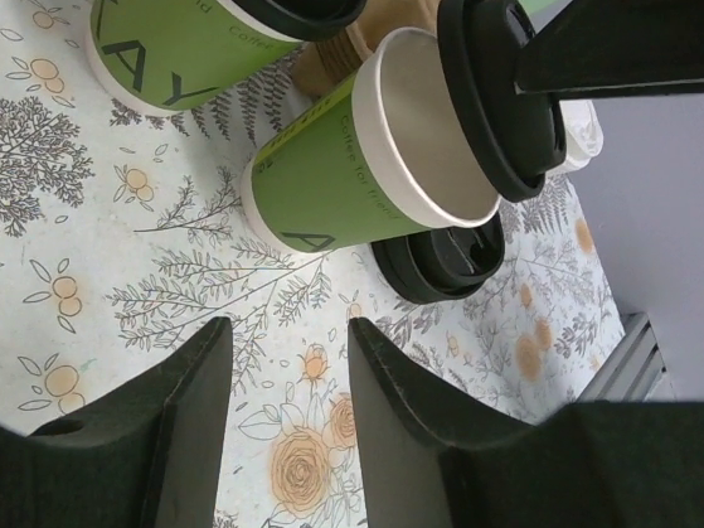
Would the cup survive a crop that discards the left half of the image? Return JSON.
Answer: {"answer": "no"}
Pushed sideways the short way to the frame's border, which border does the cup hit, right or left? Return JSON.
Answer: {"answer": "left"}
